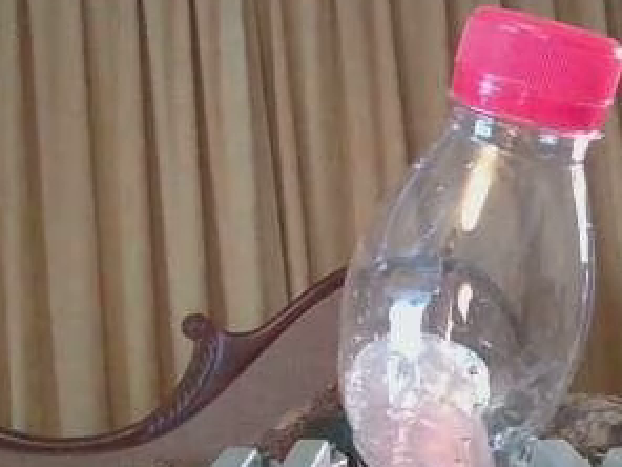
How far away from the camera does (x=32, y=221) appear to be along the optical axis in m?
2.46

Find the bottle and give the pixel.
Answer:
(475, 264)

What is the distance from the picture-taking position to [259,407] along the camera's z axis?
187.6cm

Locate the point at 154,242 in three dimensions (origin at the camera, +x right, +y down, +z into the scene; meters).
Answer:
(-0.459, 0.029, 2.491)

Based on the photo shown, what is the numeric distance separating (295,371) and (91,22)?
1.30 m

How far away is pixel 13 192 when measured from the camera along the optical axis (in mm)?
2457

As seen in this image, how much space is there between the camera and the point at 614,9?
104.22 inches

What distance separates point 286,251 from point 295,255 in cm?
2.8

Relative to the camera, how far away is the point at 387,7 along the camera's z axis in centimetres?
260.5

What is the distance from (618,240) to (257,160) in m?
1.16

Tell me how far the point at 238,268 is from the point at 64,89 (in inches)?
29.10

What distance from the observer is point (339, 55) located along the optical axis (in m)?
2.60

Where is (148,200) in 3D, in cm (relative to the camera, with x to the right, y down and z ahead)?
(-47.6, -9.5, 248.6)

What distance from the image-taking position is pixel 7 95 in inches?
97.77

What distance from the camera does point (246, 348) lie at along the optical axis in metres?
1.96
